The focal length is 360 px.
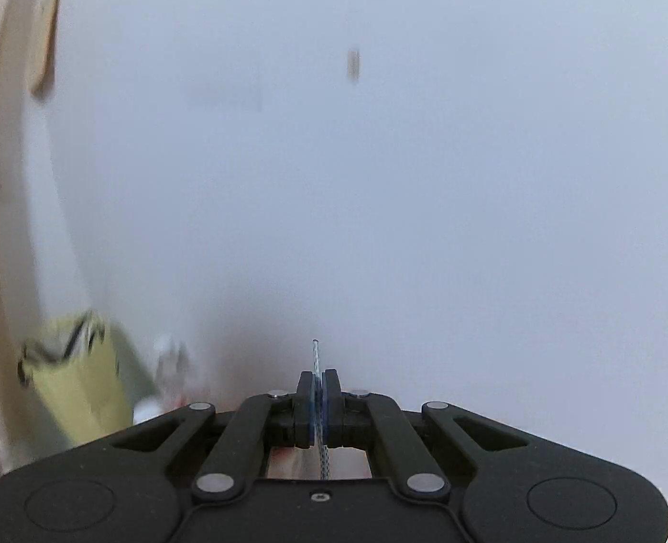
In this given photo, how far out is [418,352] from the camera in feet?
0.93

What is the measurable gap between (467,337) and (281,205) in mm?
192

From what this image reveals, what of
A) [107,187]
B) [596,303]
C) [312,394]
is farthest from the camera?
[107,187]

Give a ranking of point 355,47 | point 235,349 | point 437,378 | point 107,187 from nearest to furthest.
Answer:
point 355,47, point 437,378, point 235,349, point 107,187

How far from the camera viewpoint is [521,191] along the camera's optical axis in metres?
0.20

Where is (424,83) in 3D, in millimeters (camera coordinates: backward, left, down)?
(-203, -59, -122)

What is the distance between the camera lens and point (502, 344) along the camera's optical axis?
0.24 metres

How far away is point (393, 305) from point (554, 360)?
0.442 ft

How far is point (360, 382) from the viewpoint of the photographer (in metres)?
0.34

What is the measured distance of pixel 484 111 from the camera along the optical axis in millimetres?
190

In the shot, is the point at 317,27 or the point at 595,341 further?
the point at 317,27

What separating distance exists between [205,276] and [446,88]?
1.156 ft

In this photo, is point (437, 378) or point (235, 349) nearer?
point (437, 378)

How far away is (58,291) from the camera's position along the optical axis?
0.79 m

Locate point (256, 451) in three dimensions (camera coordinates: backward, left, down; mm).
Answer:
(-65, 16, 37)

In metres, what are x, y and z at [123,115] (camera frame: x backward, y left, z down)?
(-0.416, 0.302, -0.233)

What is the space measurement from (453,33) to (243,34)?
0.18 meters

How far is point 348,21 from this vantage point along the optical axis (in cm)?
20.9

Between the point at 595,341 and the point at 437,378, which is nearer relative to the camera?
the point at 595,341

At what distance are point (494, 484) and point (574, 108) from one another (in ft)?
0.67

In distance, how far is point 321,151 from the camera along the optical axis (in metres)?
0.27

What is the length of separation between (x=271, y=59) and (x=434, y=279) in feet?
0.72

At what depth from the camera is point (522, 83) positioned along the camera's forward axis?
0.17m
